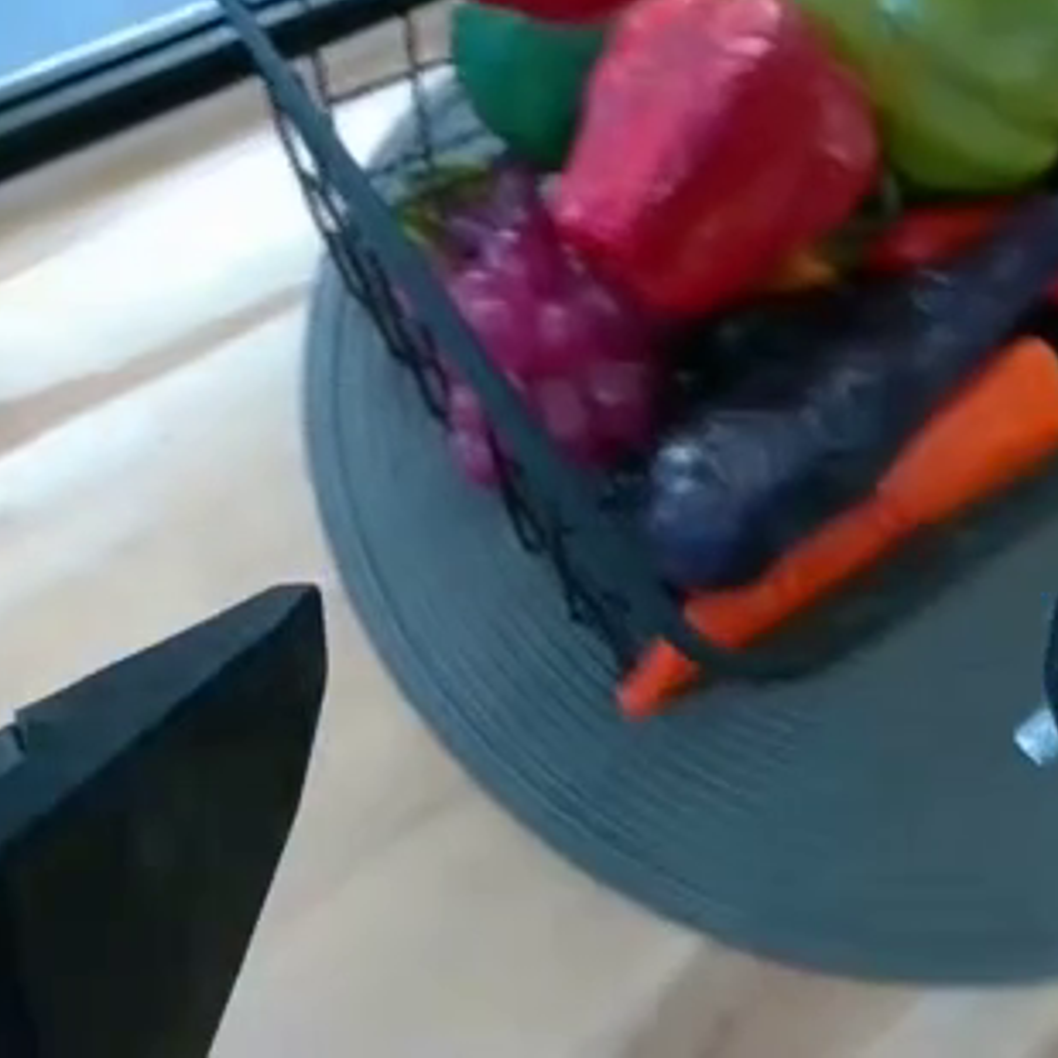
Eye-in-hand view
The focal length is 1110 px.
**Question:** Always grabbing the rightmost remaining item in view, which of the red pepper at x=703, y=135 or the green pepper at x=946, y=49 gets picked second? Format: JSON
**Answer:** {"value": "the red pepper"}

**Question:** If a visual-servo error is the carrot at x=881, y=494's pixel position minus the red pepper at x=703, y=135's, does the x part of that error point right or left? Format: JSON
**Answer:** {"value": "right"}

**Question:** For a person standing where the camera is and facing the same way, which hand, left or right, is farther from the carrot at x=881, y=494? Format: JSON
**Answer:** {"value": "left"}

